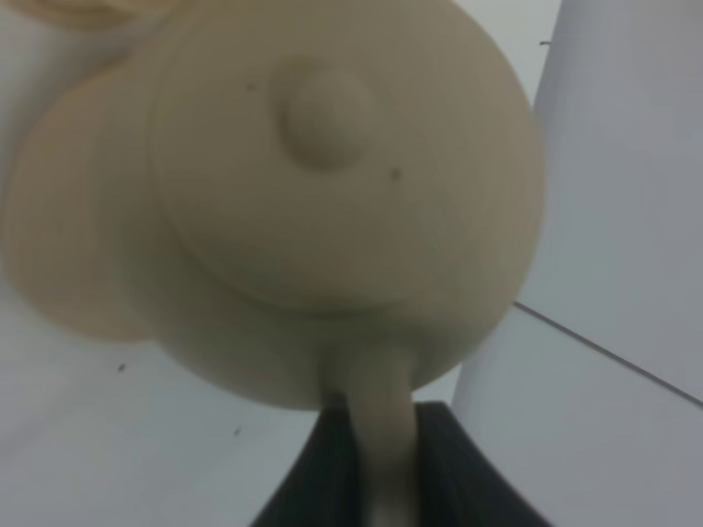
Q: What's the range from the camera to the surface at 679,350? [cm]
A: 43.1
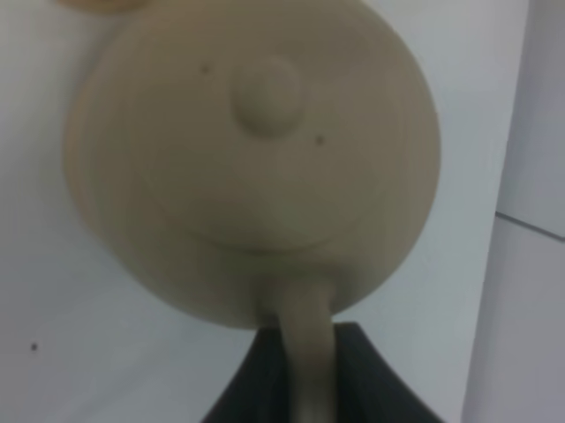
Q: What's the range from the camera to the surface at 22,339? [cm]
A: 24.9
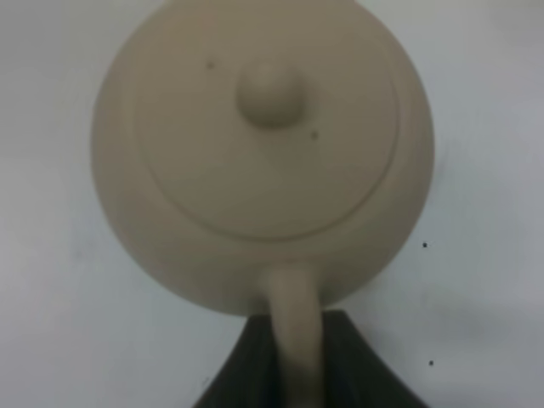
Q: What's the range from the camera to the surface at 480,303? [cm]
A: 34.4
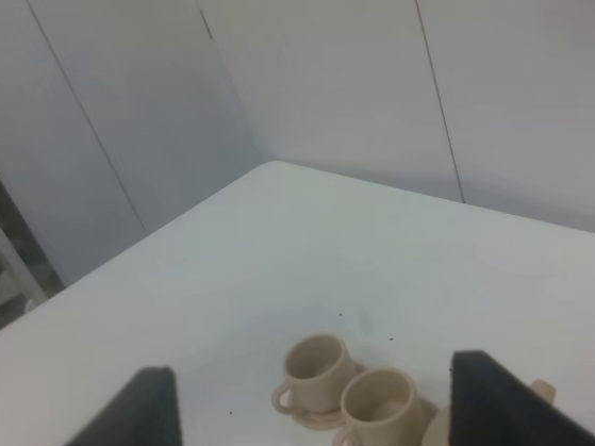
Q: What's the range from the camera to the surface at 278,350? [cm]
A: 63.0
